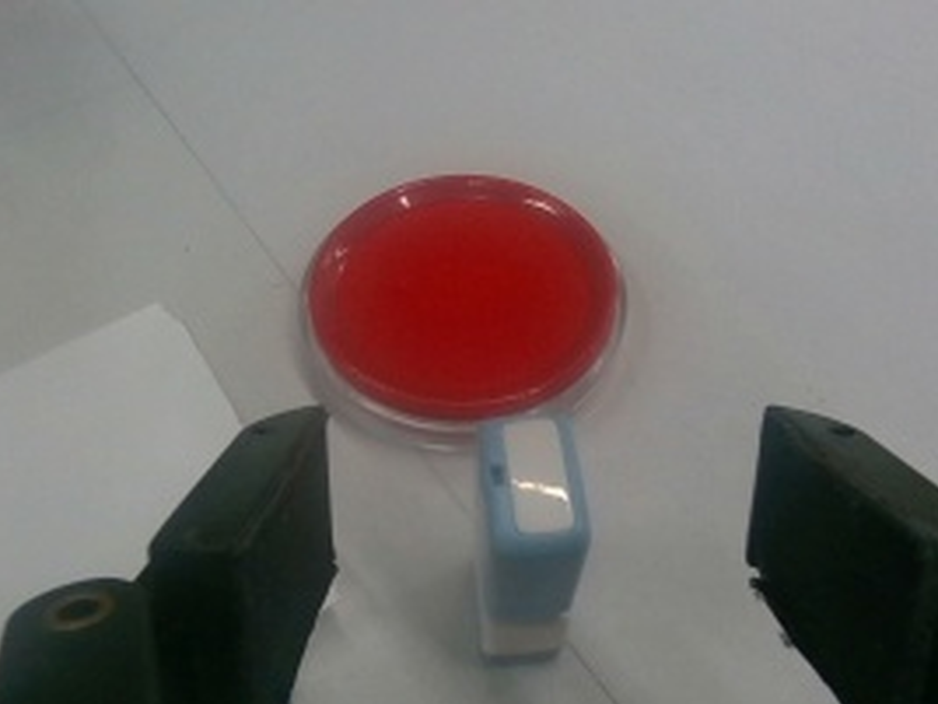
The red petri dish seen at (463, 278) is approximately 7.6 centimetres in width.
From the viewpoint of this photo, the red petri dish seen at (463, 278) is 19.0 centimetres away.
